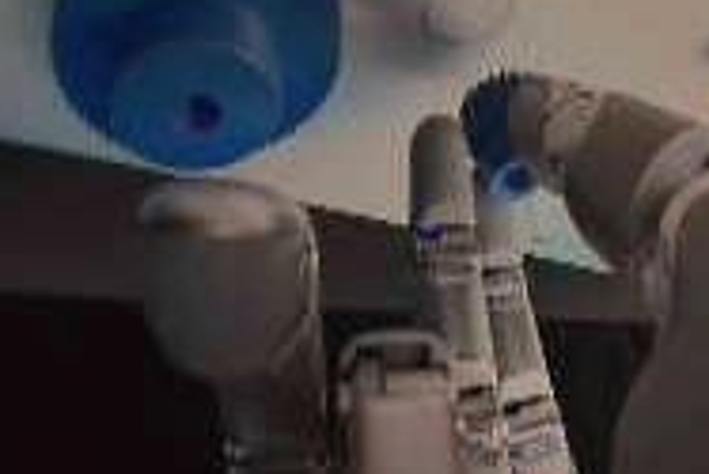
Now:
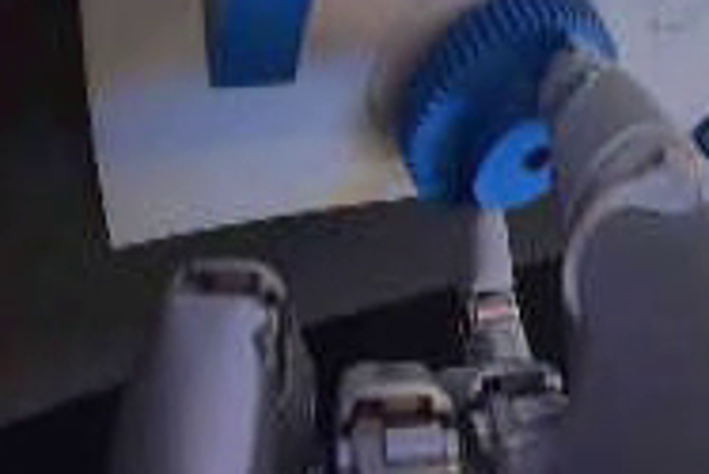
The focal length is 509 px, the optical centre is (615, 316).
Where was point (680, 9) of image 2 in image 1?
[455, 18]
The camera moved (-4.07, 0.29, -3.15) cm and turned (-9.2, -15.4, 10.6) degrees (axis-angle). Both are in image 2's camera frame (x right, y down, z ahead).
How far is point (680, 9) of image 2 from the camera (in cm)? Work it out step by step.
Same point in image 1: (455, 18)
Lens distortion: too large to triangulate
Estimated depth ≈ 14.4 cm
